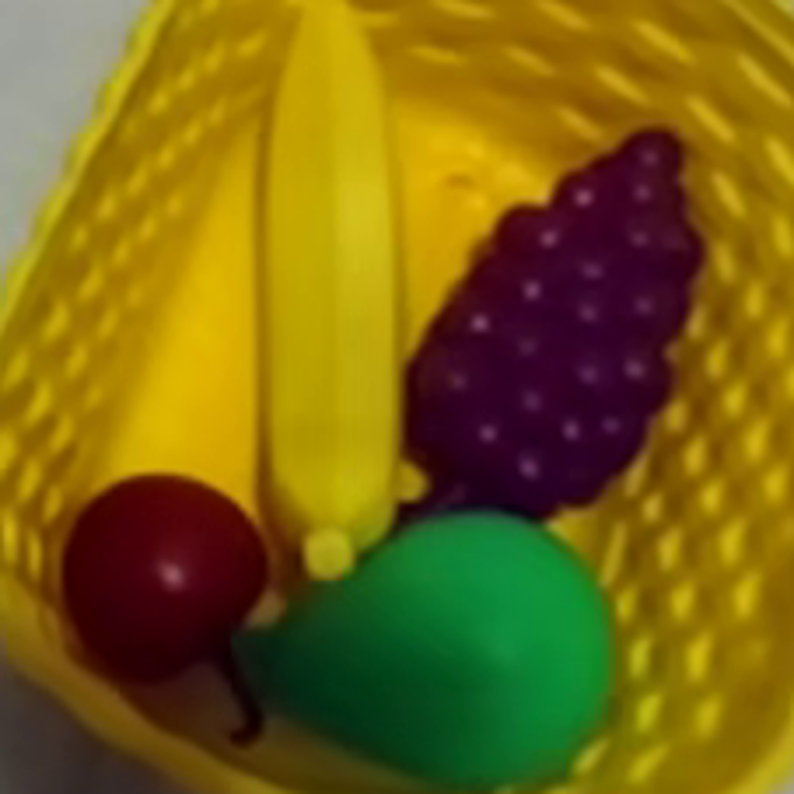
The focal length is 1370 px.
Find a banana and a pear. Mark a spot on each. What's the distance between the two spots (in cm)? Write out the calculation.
Banana: pixel (327, 257), depth ≈ 32.5 cm
Pear: pixel (445, 652), depth ≈ 28.0 cm
Offset across the image ≈ 9.6 cm
Depth offset = 32.5 - 28.0 = 4.5 cm
Straight-line distance = √(offset across the image² + depth offset²) = √(9.6² + 4.5²) = 10.6 cm
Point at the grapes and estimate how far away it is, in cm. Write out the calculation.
Pixel: (557, 323)
Edges: (461, 281), (674, 387)
Size in pixels = √((674 - 461)² + (387 - 281)²) = 238 px
Real size ≈ 5.9 cm
Depth = focal length × real size / size in pixels = 1370 × 5.9 / 238 = 34.0 cm
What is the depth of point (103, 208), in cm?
27.4
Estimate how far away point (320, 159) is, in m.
0.326
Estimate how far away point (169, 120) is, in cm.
29.0
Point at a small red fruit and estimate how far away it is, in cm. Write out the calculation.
Pixel: (162, 575)
Edges: (71, 532), (235, 626)
Size in pixels = √((235 - 71)² + (626 - 532)²) = 189 px
Real size ≈ 4.1 cm
Depth = focal length × real size / size in pixels = 1370 × 4.1 / 189 = 29.7 cm
